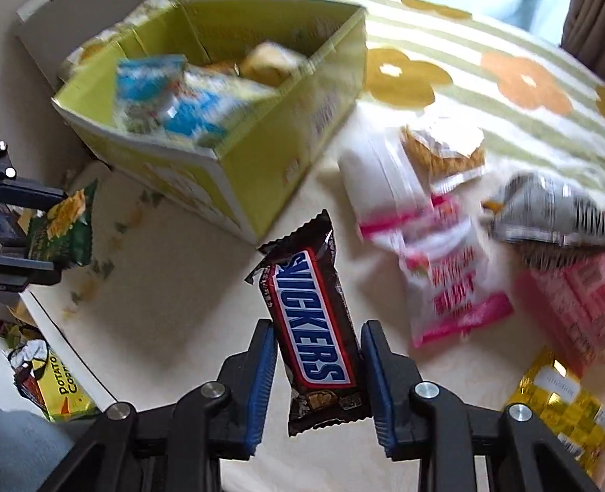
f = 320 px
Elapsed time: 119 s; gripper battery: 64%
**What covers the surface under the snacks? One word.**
Tablecloth

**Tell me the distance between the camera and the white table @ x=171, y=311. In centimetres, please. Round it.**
26 cm

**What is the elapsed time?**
The elapsed time is 119 seconds.

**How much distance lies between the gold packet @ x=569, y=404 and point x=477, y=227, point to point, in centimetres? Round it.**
18 cm

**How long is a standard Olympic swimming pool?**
A standard Olympic swimming pool is 50 metres long.

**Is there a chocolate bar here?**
Yes, there is.

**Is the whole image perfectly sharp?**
No, parts of the image look soft and blurry.

